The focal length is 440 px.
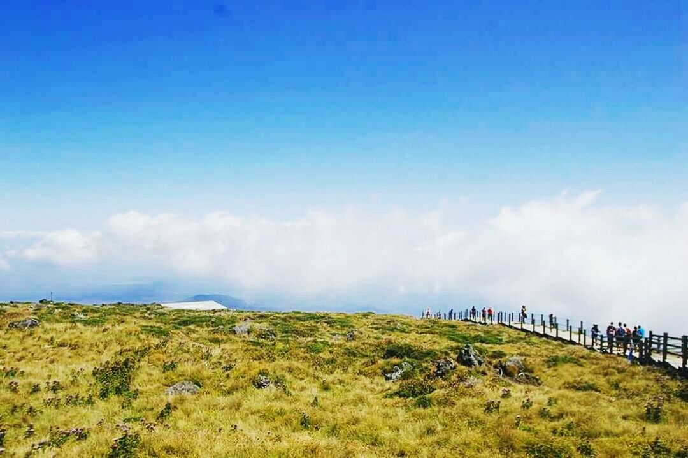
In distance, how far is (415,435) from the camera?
14391mm

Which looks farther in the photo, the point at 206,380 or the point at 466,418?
the point at 206,380

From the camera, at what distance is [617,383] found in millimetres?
22219

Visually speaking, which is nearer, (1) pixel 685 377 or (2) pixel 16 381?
(2) pixel 16 381

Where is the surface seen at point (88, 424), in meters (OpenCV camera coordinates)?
(-8.47, 6.48, 14.69)

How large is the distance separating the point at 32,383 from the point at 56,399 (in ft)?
8.62

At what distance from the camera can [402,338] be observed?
37.6 m

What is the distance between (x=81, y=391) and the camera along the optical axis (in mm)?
18047

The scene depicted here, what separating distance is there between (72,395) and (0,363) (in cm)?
643

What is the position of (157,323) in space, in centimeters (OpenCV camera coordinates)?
(-1600, 807, 3797)

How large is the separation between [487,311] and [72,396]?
193 ft

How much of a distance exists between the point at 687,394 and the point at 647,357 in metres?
7.84

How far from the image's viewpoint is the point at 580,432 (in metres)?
14.7

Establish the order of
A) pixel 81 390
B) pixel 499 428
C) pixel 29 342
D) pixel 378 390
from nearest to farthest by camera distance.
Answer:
pixel 499 428 → pixel 81 390 → pixel 378 390 → pixel 29 342

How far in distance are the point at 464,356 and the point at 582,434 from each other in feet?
40.5

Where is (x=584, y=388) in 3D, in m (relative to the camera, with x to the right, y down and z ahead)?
(11.79, 7.79, 21.67)

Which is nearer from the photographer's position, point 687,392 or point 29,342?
point 687,392

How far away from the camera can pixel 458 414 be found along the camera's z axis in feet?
53.5

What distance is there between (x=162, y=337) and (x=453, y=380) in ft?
63.2

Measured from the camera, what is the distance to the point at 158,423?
1492cm

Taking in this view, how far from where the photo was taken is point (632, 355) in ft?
93.7

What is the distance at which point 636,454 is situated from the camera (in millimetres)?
12938

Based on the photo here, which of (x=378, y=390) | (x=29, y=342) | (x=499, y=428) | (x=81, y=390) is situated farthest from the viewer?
(x=29, y=342)
